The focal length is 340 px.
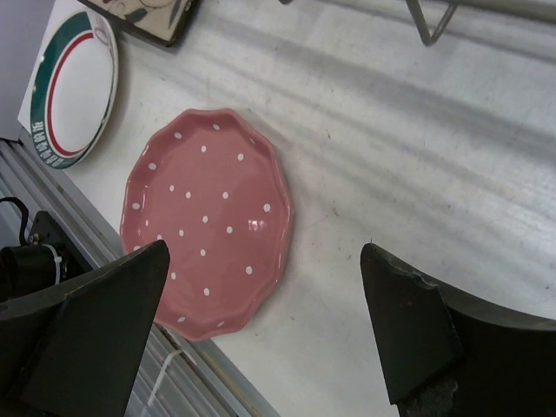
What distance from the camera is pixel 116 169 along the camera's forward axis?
0.392 m

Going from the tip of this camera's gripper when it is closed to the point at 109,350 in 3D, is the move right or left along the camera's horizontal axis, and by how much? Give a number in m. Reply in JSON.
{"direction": "left", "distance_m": 0.043}

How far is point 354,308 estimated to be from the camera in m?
0.234

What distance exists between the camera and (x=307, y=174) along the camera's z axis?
261 mm

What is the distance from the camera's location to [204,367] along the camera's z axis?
30.5cm

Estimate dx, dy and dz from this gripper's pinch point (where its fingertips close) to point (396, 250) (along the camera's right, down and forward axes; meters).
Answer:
(0.084, 0.008, 0.073)

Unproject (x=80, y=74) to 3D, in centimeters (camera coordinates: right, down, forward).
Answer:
(-25.8, -18.1, 43.8)

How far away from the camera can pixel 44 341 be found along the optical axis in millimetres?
69

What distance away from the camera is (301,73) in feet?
0.886

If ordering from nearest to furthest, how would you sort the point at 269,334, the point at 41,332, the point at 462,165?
the point at 41,332, the point at 462,165, the point at 269,334

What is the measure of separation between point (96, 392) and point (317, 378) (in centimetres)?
18.6

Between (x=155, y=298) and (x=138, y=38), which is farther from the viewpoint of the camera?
(x=138, y=38)

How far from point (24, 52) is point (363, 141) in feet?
2.005

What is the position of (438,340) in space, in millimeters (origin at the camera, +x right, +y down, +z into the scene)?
(40, 32, 84)

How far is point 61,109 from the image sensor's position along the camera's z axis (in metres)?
0.457

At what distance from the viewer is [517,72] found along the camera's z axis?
0.193 m

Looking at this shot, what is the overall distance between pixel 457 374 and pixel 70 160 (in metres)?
0.456

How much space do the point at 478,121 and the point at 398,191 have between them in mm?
62

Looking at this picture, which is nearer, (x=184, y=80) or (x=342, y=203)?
(x=342, y=203)

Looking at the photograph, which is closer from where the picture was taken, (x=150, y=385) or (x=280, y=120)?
(x=280, y=120)

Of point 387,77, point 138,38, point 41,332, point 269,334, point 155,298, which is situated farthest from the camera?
point 138,38

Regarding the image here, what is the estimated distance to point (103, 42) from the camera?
0.406m

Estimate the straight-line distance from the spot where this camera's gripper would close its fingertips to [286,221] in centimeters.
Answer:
9.8

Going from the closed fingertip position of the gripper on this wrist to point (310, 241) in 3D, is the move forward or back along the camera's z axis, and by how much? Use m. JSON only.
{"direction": "forward", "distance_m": 0.106}

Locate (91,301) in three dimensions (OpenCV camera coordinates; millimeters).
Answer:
(-48, 23, 87)

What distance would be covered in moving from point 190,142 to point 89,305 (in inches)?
9.83

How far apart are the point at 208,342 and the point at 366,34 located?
281 mm
